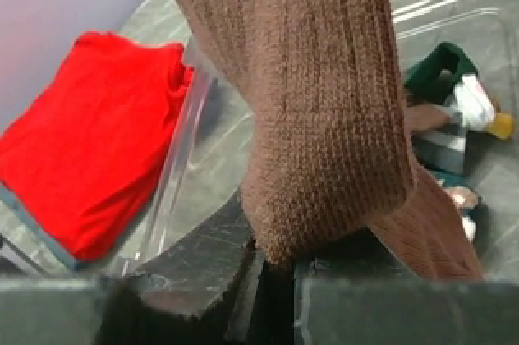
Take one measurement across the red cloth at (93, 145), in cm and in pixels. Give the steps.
Actual size ≈ 22.2 cm
Edge pixels: (34, 218), (176, 45)
Apparent size = √((176 − 34)² + (218 − 45)²) = 224 px
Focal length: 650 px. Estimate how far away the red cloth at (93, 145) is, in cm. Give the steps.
Distance from the camera = focal length × actual size / apparent size = 650 × 22.2 / 224 = 64.4 cm
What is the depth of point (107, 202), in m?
0.600
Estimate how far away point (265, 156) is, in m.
0.094
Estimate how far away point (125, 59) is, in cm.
73.6
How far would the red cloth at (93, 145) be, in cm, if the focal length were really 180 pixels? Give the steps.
Distance from the camera = focal length × actual size / apparent size = 180 × 22.2 / 224 = 17.8 cm
